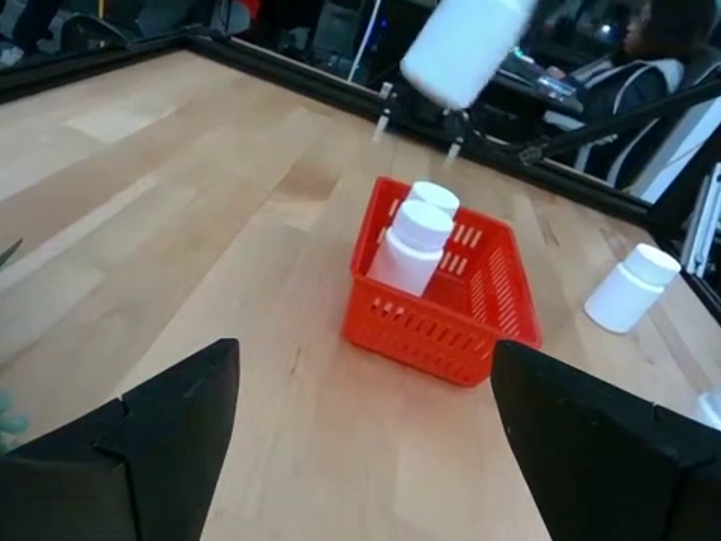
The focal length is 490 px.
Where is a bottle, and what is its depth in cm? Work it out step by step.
Pixel: (409, 256)
Opposite edges: (384, 234), (441, 259)
Apparent size = √((441 - 384)² + (259 - 234)²) = 62 px
Real size ≈ 3.9 cm
Depth = focal length · real size / apparent size = 490 · 3.9 / 62 = 30.8 cm
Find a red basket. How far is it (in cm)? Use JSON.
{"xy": [434, 331], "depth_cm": 28.3}
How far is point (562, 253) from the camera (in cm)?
53.6
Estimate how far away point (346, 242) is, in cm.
41.2
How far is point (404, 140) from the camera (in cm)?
69.3
